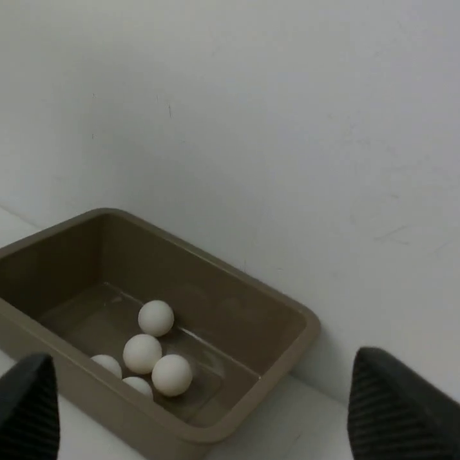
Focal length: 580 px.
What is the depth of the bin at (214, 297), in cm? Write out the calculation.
Physical span: about 21.5 cm
Opposite edges: (68, 398), (185, 242)
Span in the image = sqrt((185 - 68)^2 + (398 - 242)^2) = 195 px
Depth = focal length * physical span / span in the image = 580 * 21.5 / 195 = 63.9 cm
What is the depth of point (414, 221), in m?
0.534
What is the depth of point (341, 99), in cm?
54.0
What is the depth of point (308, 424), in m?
0.615
